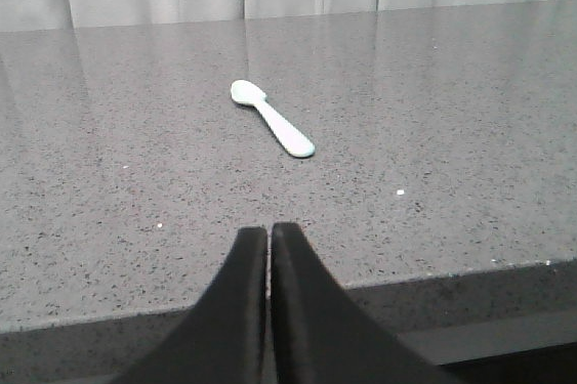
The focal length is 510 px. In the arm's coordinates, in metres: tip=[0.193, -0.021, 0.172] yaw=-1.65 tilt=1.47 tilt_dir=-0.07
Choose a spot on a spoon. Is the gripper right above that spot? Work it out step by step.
Spoon: pixel (272, 117)
Going straight down, the gripper lands: below the image
Error right in the image ≈ 0.009 m
Error up in the image ≈ 0.304 m
Image right, in the arm's axes = (cos(yaw), sin(yaw)) = (cos(-1.65), sin(-1.65)) = (-0.079, -0.997)
Image up, in the arm's axes = (-sin(yaw), cos(yaw)) = (0.997, -0.079)
Move = error right * image right + error up * image up = 0.009 * (-0.079, -0.997) + 0.304 * (0.997, -0.079) = (0.302, -0.033) m
Goal = tip + move = (0.193, -0.021) + (0.302, -0.033) = (0.495, -0.054) m
Length of the move = sqrt(0.302^2 + (-0.033)^2) = 0.304 m
Lined up (within 0.02 m)? 0.304 >= 0.02, so no
